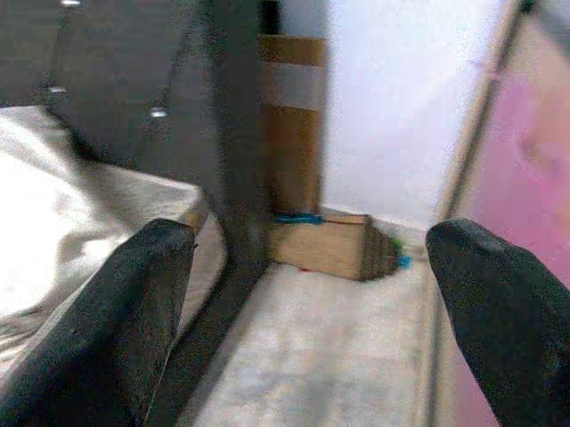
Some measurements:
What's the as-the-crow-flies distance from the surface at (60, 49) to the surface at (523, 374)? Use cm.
approximately 85.5 centimeters
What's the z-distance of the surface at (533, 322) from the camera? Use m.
approximately 0.063 meters
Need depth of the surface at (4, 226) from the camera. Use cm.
approximately 44.8 centimeters
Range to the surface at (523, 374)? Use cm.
approximately 6.6 centimeters
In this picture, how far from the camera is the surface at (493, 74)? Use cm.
approximately 78.8 centimeters
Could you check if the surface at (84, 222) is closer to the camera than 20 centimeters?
no
